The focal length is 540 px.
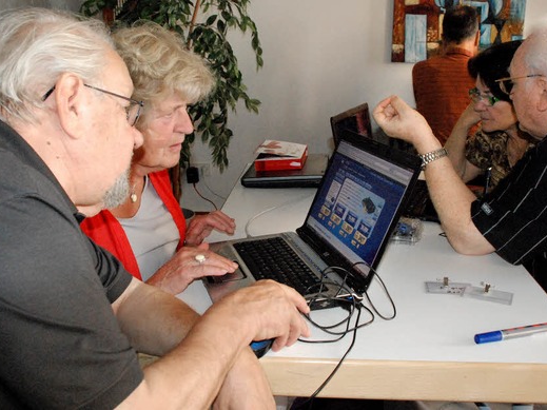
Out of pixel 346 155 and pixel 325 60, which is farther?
pixel 325 60

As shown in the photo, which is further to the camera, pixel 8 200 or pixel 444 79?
pixel 444 79

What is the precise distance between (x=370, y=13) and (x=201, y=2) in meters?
1.46

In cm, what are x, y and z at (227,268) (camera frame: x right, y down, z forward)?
(-10, 14, 121)

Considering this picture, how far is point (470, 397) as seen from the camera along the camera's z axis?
92 cm

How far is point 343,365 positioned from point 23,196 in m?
0.57

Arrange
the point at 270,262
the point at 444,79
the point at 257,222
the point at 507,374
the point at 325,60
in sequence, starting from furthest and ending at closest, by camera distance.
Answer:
the point at 325,60, the point at 444,79, the point at 257,222, the point at 270,262, the point at 507,374

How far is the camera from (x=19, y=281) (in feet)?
1.96

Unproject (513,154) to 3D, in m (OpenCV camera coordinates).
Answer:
(0.88, -0.19, 1.97)

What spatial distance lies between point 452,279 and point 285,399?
1.67ft

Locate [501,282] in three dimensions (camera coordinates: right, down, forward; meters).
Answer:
(0.51, 0.18, 1.21)

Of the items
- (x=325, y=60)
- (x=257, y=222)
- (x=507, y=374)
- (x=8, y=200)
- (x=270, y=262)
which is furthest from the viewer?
(x=325, y=60)

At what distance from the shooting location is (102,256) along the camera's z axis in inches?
41.4

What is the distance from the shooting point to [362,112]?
257 centimetres

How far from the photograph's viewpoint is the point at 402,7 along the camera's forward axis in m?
3.62

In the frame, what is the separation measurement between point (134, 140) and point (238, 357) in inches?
15.7

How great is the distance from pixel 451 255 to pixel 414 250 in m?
0.09

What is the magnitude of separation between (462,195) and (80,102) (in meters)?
0.98

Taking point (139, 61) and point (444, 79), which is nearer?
point (139, 61)

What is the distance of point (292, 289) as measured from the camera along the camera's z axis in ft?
3.41

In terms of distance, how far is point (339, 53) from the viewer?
3.77 metres

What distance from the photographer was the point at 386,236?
3.69 feet

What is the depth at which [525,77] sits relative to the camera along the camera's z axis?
4.76 feet
